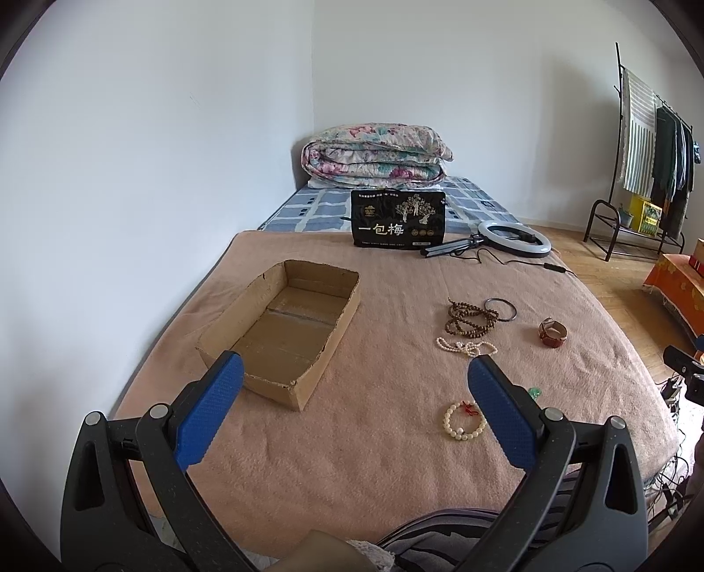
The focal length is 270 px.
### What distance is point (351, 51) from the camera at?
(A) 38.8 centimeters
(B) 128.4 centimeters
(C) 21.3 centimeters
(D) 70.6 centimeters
(B) 128.4 centimeters

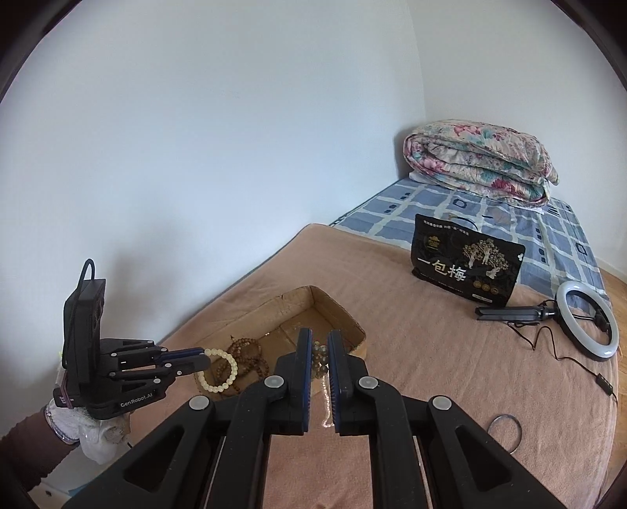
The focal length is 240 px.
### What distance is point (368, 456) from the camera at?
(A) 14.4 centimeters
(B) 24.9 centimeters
(B) 24.9 centimeters

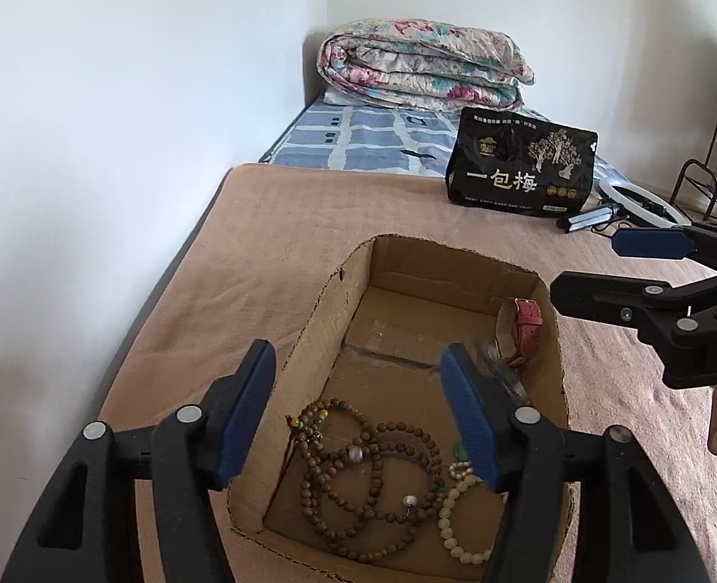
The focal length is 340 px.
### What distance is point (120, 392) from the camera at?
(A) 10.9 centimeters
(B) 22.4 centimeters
(B) 22.4 centimeters

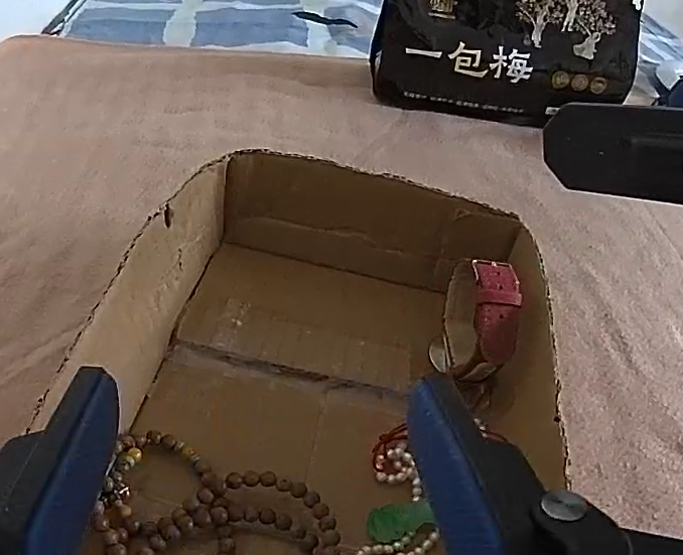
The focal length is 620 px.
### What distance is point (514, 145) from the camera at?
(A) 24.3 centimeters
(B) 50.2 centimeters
(B) 50.2 centimeters

